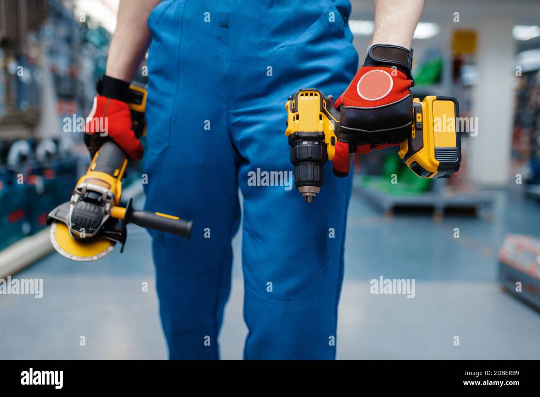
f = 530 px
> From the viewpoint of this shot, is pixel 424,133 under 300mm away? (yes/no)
No
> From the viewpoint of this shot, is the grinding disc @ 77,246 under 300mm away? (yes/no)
No
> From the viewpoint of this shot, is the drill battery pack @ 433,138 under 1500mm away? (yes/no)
Yes
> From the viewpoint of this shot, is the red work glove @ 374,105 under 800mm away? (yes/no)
Yes
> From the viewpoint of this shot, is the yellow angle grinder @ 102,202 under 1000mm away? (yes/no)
Yes
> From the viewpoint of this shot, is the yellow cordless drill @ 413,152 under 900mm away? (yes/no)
Yes
